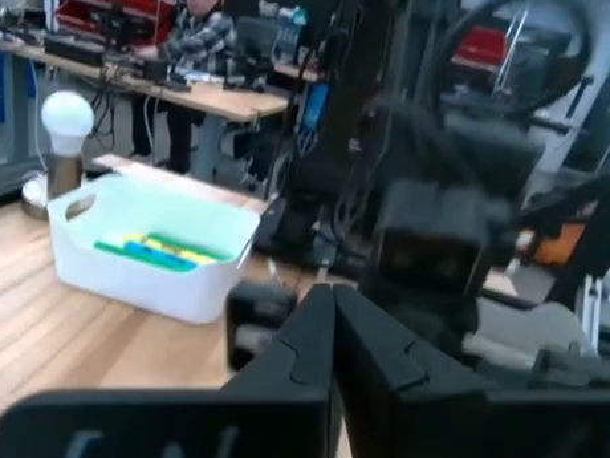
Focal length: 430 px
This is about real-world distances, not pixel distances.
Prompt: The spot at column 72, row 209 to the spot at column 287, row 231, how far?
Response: about 10.4 in

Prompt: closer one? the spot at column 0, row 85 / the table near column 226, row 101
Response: the table near column 226, row 101

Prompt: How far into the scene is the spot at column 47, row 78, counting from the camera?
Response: about 110.2 in

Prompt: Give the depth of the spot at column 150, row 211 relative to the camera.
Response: about 20.8 in

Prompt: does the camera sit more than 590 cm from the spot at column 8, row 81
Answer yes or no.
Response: no

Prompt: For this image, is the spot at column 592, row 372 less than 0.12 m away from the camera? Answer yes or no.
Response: no

